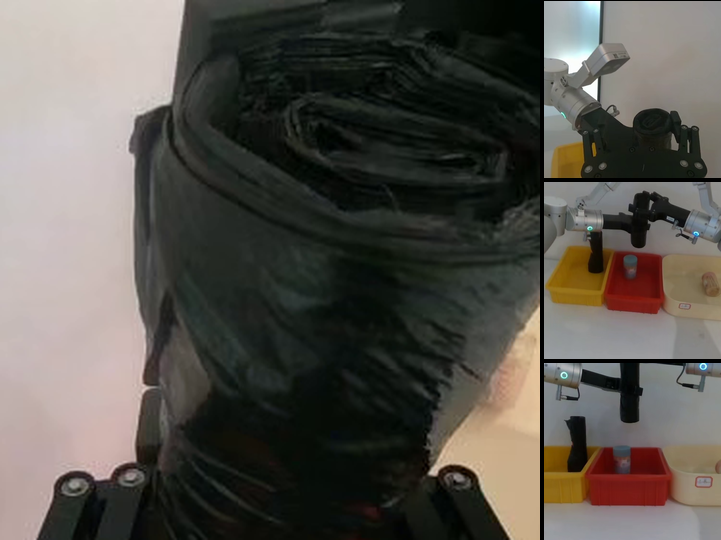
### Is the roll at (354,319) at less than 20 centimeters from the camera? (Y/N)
Y.

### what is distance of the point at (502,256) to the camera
Roughly 8.4 centimeters.

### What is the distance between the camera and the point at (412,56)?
Roughly 10.8 centimeters.

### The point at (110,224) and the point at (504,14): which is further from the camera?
The point at (110,224).

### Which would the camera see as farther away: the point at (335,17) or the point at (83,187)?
The point at (83,187).

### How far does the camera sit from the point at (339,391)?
Roughly 9.4 centimeters.

